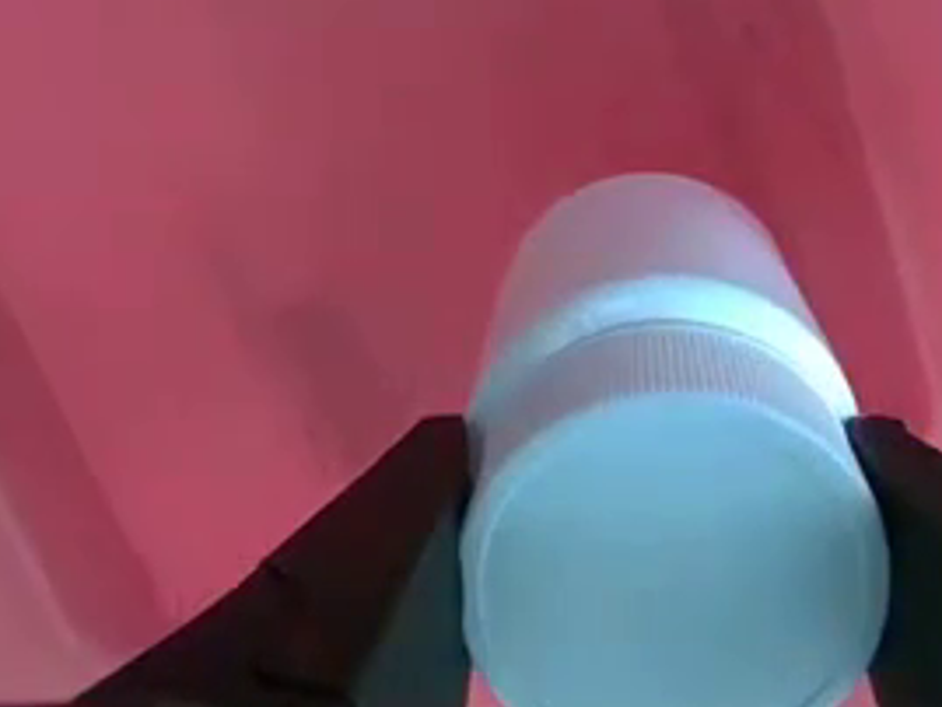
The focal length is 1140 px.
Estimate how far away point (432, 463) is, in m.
0.094
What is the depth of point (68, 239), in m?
0.195
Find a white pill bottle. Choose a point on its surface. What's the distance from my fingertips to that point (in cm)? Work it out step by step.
Where the fingertips would meet: pixel (678, 459), depth ≈ 10.9 cm
White pill bottle: pixel (653, 390), depth ≈ 8.6 cm
Forward = object depth - fingertip depth = 8.6 - 10.9 = -2.3 cm
Right of the fingertips ≈ -0.4 cm
Down from the fingertips ≈ -0.9 cm
Straight-line distance = sqrt(forward^2 + right^2 + down^2) = sqrt((-2.3)^2 + (-0.4)^2 + (-0.9)^2) = 2.5 cm
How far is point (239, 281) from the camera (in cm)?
19.5
